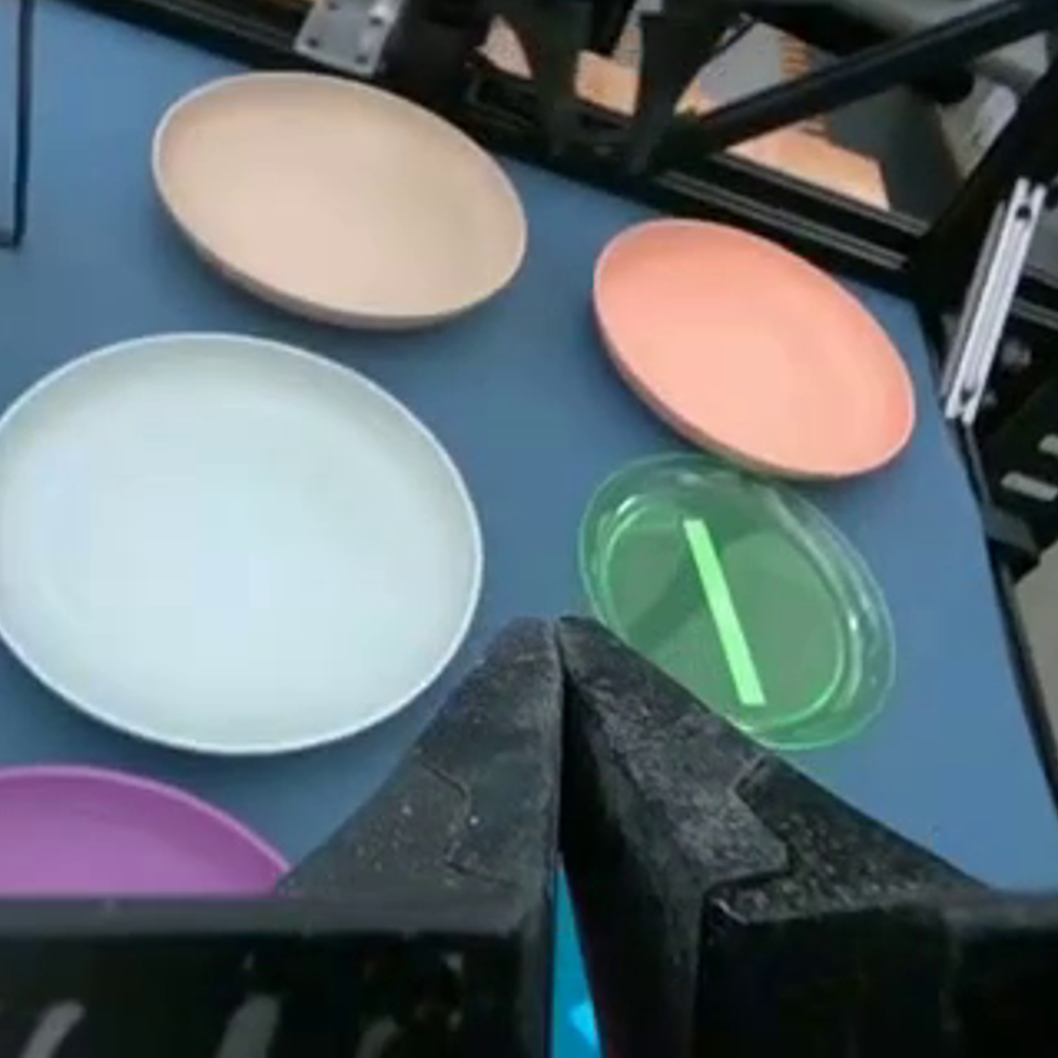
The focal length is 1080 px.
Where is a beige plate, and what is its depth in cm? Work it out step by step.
Pixel: (339, 200)
Edges: (158, 141), (520, 261)
Size in the image = √((520 − 158)² + (261 − 141)²) = 381 px
True size ≈ 19.2 cm
Depth = focal length × true size / size in the image = 1080 × 19.2 / 381 = 54.4 cm
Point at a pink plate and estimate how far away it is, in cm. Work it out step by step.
Pixel: (761, 359)
Edges: (599, 276), (911, 432)
Size in the image = √((911 − 599)² + (432 − 276)²) = 349 px
True size ≈ 19.2 cm
Depth = focal length × true size / size in the image = 1080 × 19.2 / 349 = 59.4 cm
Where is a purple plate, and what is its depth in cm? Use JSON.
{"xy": [14, 830], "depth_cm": 32.1}
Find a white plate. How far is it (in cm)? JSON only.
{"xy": [220, 512], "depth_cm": 42.6}
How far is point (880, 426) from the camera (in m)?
0.593
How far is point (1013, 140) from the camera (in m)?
0.661
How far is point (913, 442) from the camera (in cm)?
61.7
